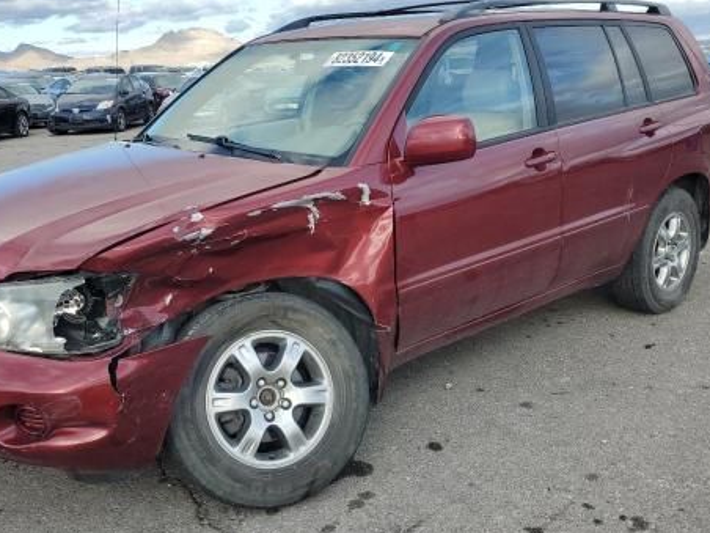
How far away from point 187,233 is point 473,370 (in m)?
2.04

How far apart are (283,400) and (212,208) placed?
727 millimetres

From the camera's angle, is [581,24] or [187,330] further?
[581,24]

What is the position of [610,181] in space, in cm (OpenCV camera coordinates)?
(128, -43, 435)

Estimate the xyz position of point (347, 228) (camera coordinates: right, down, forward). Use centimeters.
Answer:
(-3, -14, 312)

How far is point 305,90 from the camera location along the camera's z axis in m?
3.77

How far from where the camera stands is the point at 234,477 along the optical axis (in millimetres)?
2887

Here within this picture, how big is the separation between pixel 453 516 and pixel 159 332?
3.95 ft

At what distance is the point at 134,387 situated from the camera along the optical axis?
263 cm

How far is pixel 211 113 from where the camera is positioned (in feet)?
13.3

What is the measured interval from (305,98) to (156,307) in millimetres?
1434

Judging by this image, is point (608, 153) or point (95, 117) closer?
point (608, 153)

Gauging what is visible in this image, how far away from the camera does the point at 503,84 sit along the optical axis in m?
3.92

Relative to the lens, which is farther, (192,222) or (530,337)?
(530,337)

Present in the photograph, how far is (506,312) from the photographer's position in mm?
3979

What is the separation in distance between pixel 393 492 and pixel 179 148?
68.6 inches

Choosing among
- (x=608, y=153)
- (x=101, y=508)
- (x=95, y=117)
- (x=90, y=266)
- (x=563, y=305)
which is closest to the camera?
(x=90, y=266)

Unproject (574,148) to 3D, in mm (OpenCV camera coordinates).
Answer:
(1043, -563, 4104)

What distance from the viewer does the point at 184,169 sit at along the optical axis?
329cm

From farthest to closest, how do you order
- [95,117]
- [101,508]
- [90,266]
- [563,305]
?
[95,117]
[563,305]
[101,508]
[90,266]

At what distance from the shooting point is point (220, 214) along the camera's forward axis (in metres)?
2.79

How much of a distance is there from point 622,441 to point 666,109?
2.15m

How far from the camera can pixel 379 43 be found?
373cm
